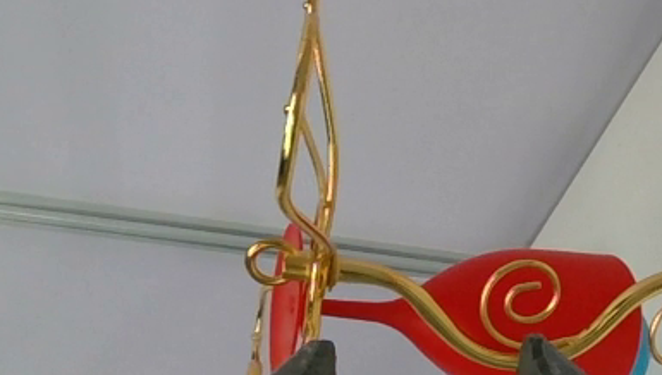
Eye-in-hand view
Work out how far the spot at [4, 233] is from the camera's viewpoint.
966 mm
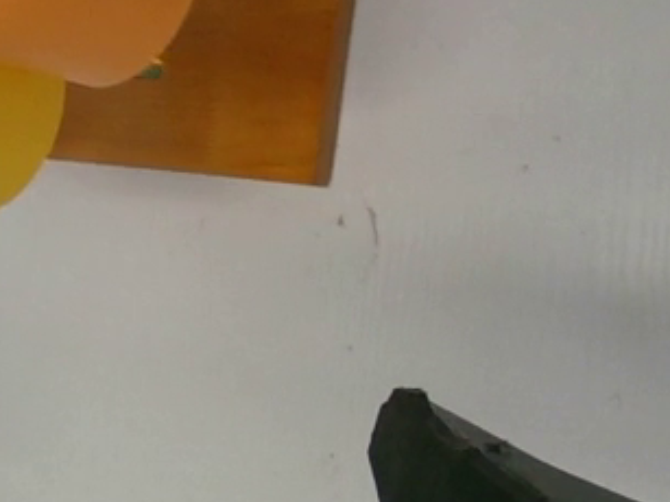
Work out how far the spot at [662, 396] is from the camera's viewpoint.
405 mm
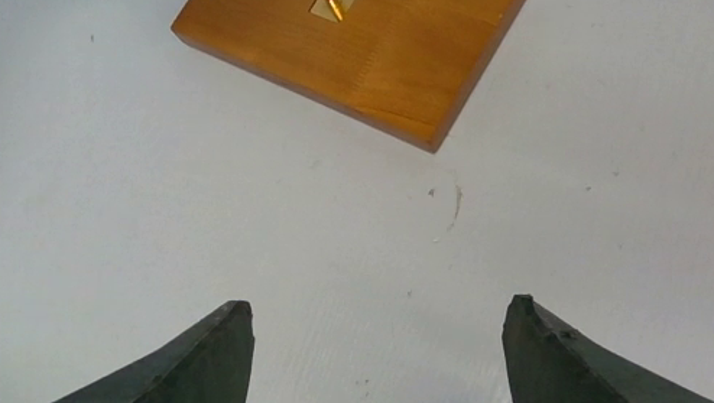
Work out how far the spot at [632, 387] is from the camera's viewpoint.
87 mm
